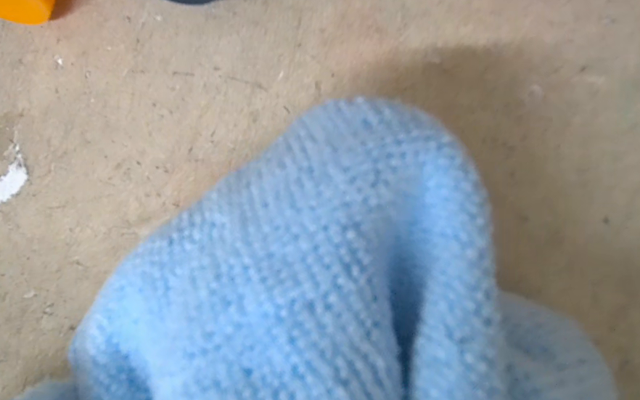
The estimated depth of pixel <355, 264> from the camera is 6.5 cm.
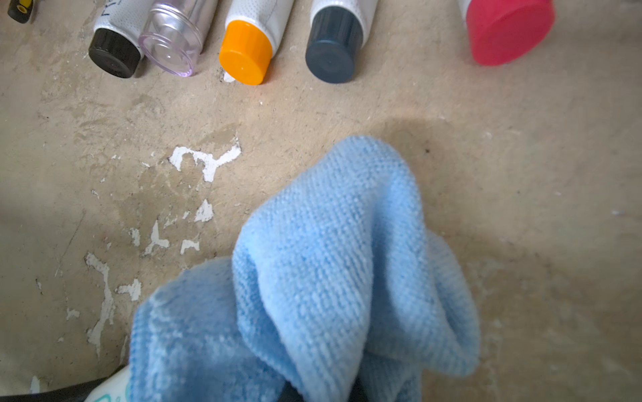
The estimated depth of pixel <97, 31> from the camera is 17.1 cm.
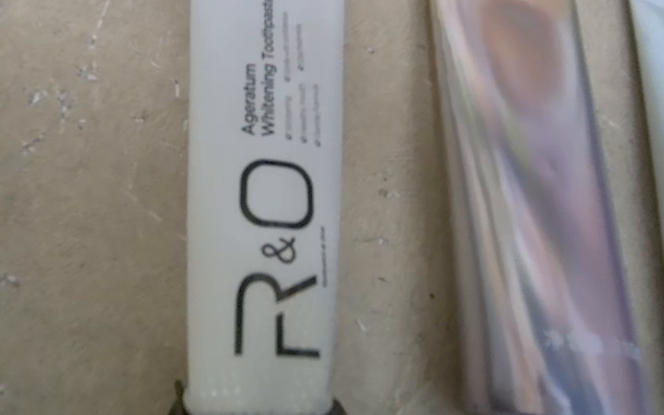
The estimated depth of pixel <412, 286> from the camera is 12.4 cm.
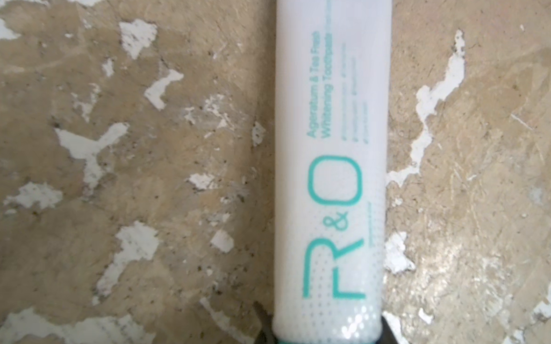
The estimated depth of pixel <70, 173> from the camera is 12.1 cm.
